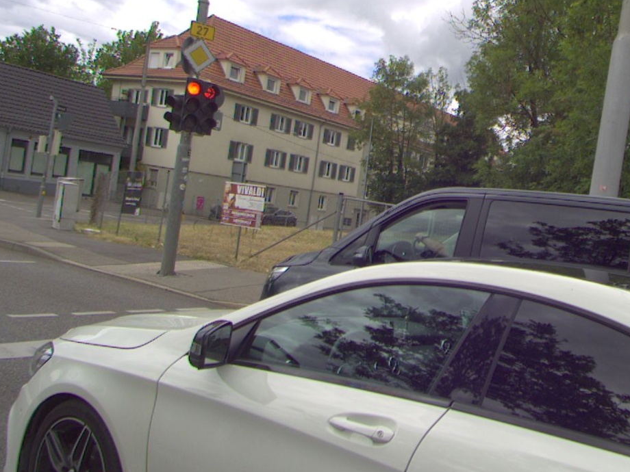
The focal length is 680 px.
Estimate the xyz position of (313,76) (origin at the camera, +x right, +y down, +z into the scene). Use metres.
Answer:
(0.07, -14.35, 64.01)

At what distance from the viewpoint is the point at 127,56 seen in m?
63.0

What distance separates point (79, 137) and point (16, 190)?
4775mm

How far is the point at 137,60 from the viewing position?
56.4m

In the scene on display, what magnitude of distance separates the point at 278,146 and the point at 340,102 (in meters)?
10.7

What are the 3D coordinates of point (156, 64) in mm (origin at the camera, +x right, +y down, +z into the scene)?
(-11662, -12585, 54295)

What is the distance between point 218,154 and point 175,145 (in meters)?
3.12

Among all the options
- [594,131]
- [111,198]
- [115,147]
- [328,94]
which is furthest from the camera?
[328,94]

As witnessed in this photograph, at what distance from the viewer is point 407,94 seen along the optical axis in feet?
140

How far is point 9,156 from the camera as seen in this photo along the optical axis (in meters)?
42.2

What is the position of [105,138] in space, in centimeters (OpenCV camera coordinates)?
(-1307, -605, 4657)

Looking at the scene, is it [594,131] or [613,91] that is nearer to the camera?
[613,91]

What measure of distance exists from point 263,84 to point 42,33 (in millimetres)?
15745

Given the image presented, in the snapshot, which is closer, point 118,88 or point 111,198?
point 111,198

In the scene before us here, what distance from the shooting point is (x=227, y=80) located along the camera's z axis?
5321 centimetres

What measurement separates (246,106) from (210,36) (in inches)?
1699

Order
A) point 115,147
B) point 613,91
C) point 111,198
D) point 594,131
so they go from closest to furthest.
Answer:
1. point 613,91
2. point 594,131
3. point 111,198
4. point 115,147

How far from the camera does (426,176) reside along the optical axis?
4421 centimetres

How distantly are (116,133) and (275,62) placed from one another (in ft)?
57.4

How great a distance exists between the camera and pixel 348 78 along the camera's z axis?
227ft

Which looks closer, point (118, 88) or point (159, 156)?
point (159, 156)

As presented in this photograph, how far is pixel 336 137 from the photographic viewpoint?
207 feet

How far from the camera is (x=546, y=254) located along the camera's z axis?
2.38 meters
